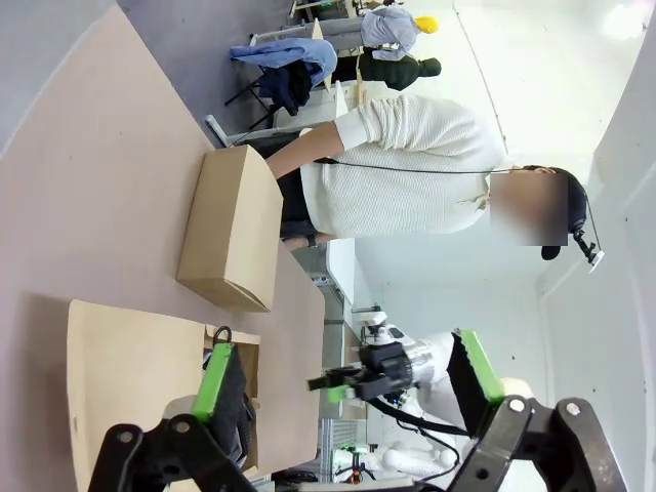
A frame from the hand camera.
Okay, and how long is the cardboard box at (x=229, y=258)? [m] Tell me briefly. End to end, the cardboard box at (x=229, y=258) spans about 0.276 metres.
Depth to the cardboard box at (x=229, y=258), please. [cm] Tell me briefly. Along the camera's viewing axis, the cardboard box at (x=229, y=258) is 52.3 centimetres out.
